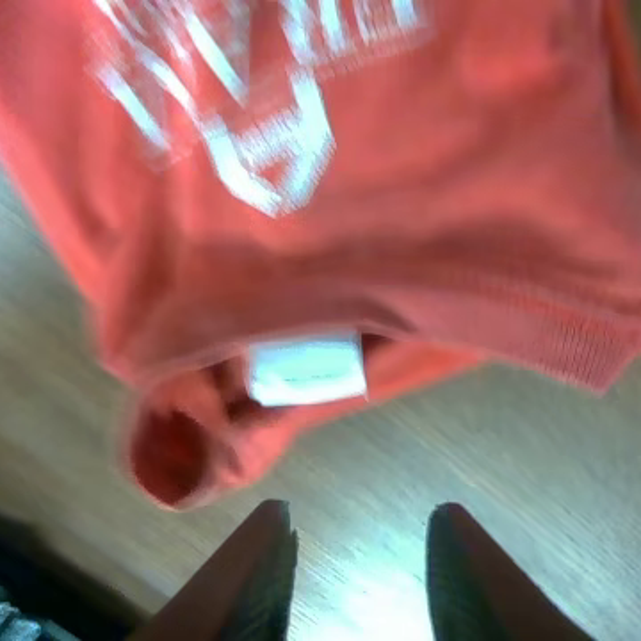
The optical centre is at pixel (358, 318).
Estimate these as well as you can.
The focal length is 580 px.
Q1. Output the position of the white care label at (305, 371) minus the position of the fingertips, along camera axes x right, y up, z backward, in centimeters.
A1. (-1.5, 2.0, -7.1)

